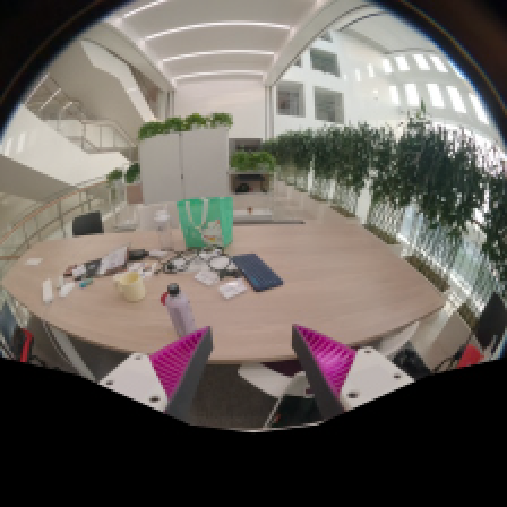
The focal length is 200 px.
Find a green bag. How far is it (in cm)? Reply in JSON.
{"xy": [204, 222], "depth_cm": 97.5}
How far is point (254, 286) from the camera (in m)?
0.745
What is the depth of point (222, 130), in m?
2.736
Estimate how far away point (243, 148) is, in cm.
564.7
